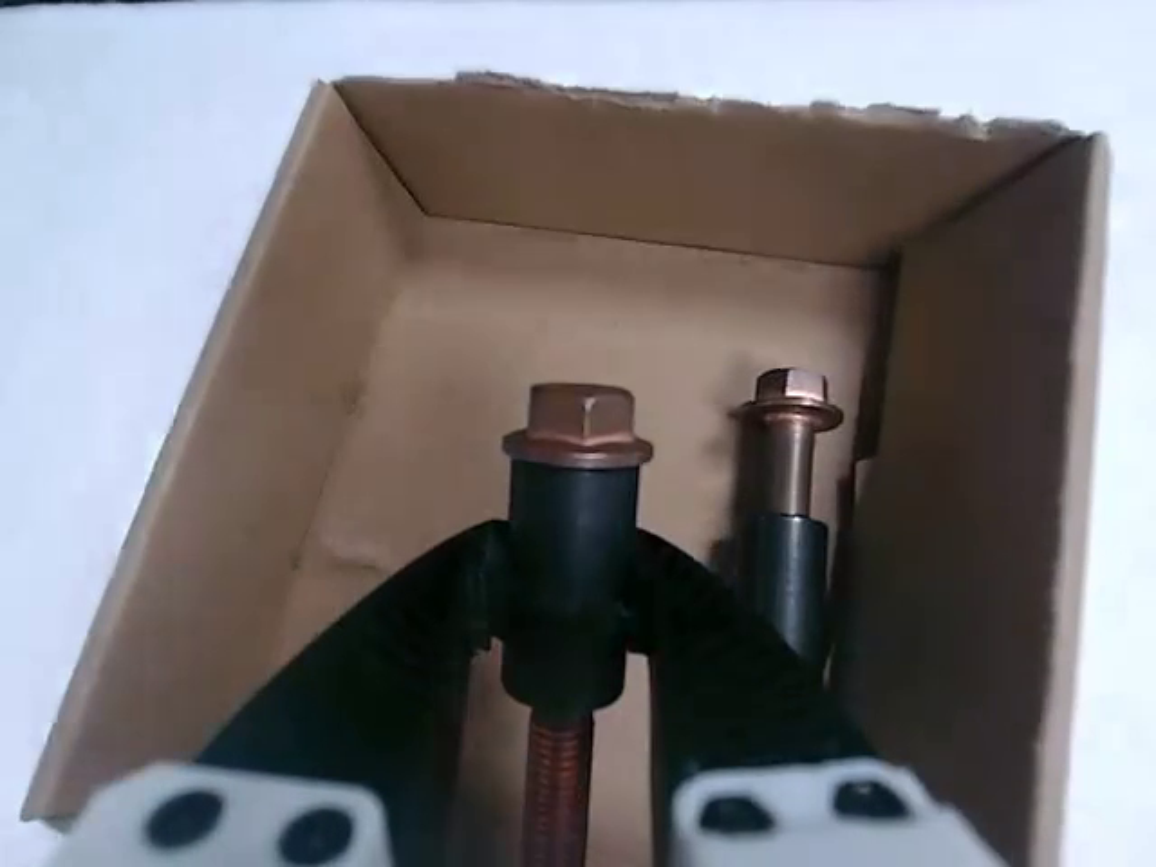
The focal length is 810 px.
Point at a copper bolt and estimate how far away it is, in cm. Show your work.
Position in the image: (580, 425)
Opposite edges: (578, 383), (578, 466)
Apparent size = 466 - 383 = 83 px
True size ≈ 1.3 cm
Distance from the camera = focal length · true size / apparent size = 810 · 1.3 / 83 = 12.7 cm
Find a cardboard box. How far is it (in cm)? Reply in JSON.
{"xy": [472, 239], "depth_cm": 21.6}
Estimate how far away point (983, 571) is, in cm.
12.5
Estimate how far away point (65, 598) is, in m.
0.210
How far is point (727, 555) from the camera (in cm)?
17.5
